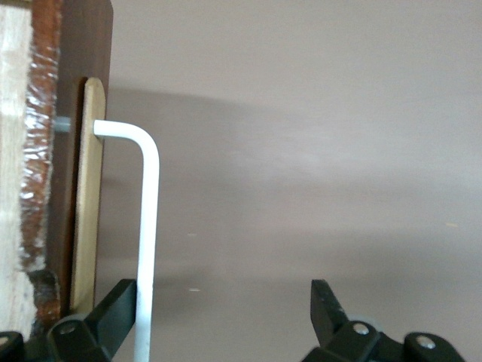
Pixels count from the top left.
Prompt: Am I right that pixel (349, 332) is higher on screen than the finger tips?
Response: No.

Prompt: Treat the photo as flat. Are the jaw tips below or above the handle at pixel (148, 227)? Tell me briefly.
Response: The jaw tips appear below the handle at pixel (148, 227) in the photo.

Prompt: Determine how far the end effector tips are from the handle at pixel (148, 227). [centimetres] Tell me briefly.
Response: The distance separating the handle at pixel (148, 227) from the fingertips is 6.0 centimetres.

